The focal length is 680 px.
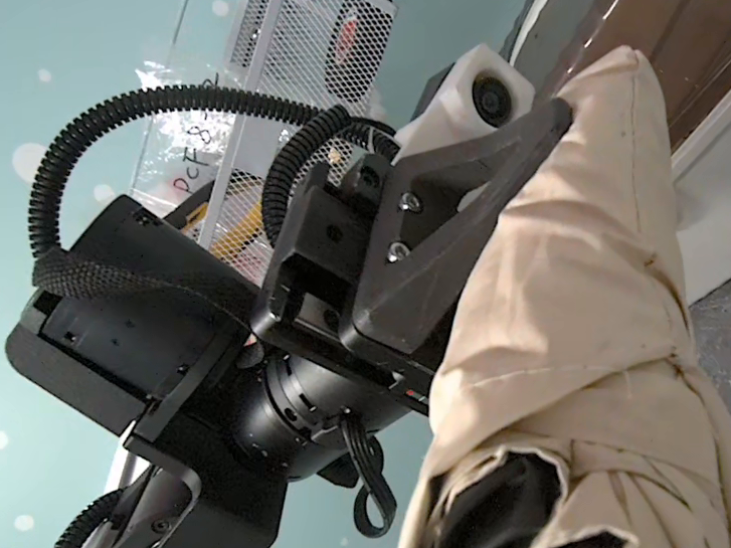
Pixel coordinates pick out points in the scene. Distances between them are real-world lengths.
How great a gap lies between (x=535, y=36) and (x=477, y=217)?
0.34m

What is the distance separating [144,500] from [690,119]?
33.7 centimetres

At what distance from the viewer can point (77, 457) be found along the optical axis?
719mm

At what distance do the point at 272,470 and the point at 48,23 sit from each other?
51.8cm

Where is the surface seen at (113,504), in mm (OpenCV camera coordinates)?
(-107, 99, 343)

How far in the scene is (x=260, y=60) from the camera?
56.8 cm

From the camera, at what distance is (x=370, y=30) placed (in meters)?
0.56

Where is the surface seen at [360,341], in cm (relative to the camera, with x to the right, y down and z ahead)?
(0.0, 2.0, 22.0)

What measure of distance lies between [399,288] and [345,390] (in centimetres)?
6.9

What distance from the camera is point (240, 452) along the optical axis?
0.991ft

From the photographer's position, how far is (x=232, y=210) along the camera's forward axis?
1.797 feet

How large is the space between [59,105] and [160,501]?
18.85 inches

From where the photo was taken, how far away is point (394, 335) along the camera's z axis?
21.1 centimetres

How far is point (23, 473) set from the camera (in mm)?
719

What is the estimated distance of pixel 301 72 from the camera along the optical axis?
0.58 meters

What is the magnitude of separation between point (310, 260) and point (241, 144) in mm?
330

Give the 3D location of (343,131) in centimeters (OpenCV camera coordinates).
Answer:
(-0.5, -4.8, 26.8)

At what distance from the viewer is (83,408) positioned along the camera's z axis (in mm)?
297
